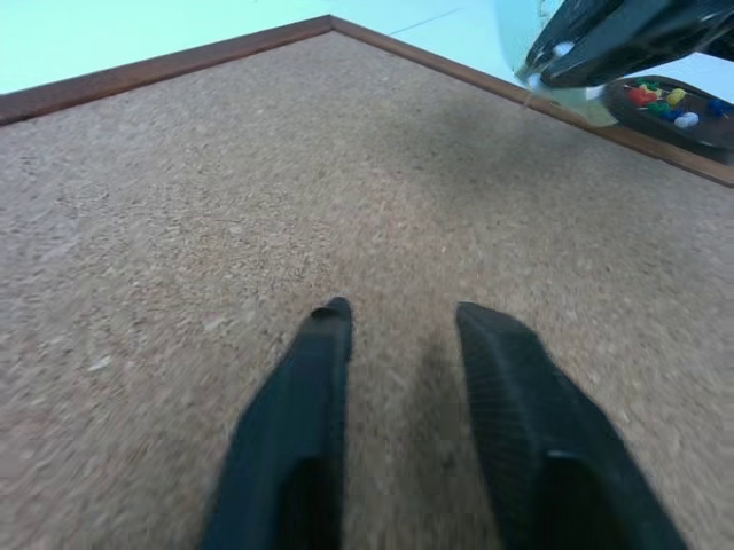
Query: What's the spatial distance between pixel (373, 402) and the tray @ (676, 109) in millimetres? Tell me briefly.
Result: Approximately 296 millimetres.
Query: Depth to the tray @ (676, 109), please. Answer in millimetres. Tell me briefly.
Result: Close to 281 millimetres.
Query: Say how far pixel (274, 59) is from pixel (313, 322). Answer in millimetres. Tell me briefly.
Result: 198 millimetres
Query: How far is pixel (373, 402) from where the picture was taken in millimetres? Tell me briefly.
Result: About 102 millimetres.
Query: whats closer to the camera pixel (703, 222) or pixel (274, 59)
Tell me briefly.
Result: pixel (703, 222)
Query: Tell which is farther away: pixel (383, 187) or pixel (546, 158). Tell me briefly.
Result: Looks like pixel (546, 158).
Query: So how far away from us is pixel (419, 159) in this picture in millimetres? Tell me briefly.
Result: I'd say 182 millimetres.
